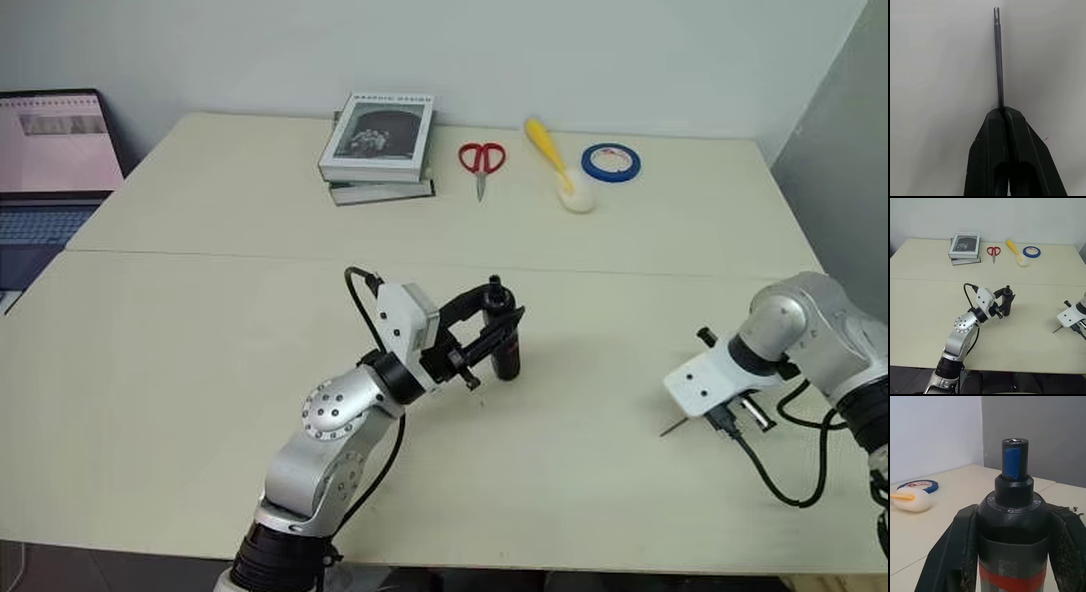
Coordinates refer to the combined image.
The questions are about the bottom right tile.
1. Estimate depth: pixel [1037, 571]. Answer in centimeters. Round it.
Looks like 8cm.
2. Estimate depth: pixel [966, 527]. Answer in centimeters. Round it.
Looks like 7cm.
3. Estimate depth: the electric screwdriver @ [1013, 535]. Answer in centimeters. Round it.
Looks like 7cm.
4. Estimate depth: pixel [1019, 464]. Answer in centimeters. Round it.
Looks like 7cm.
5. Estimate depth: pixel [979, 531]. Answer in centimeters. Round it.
Looks like 8cm.
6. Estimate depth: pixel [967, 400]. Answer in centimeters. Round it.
Looks like 76cm.
